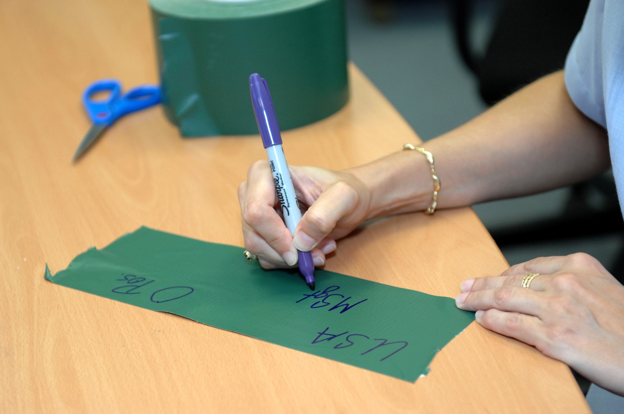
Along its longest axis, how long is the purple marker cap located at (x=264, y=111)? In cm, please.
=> ~4.7 cm
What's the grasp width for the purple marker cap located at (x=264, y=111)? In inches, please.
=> ~0.5 in
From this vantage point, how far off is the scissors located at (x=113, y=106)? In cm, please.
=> ~75.0 cm
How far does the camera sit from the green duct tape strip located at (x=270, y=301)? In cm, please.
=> ~52.4 cm
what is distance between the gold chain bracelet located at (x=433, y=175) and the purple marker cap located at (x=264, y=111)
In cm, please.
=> ~13.5 cm
